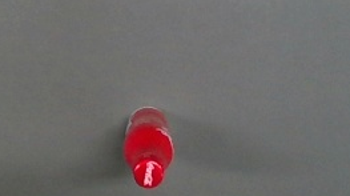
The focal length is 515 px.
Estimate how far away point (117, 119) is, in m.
0.641
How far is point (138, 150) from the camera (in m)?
0.488
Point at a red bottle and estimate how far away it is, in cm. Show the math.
Pixel: (149, 148)
Endpoints: (123, 147), (173, 147)
Apparent size = 173 - 123 = 50 px
Physical size: about 5.1 cm
Distance = focal length * physical size / apparent size = 515 * 5.1 / 50 = 52.5 cm
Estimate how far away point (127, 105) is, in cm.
63.9
